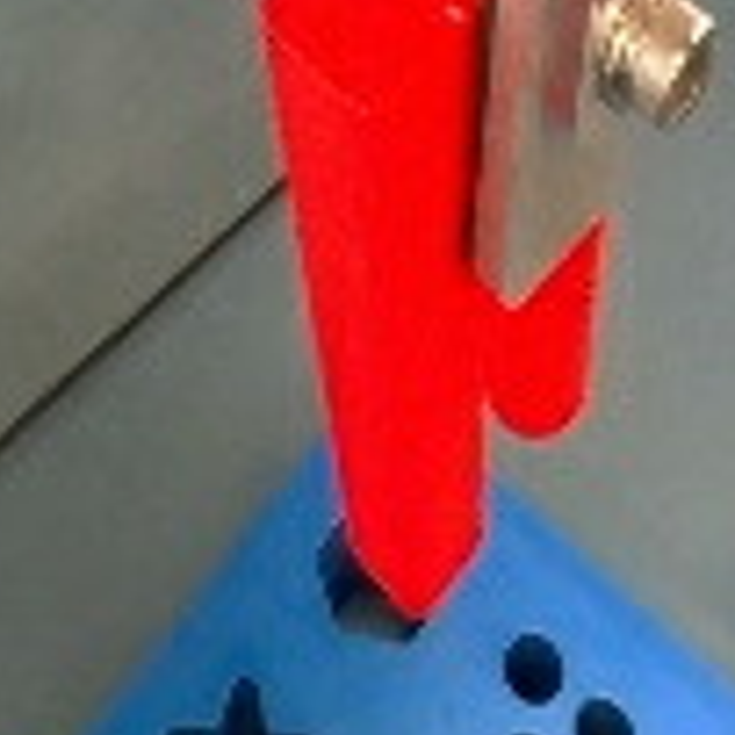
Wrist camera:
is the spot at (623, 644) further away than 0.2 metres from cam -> Yes
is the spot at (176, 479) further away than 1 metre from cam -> No
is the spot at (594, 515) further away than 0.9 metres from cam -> No
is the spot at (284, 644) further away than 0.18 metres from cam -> Yes
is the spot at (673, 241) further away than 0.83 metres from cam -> No
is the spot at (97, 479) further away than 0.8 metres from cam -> No
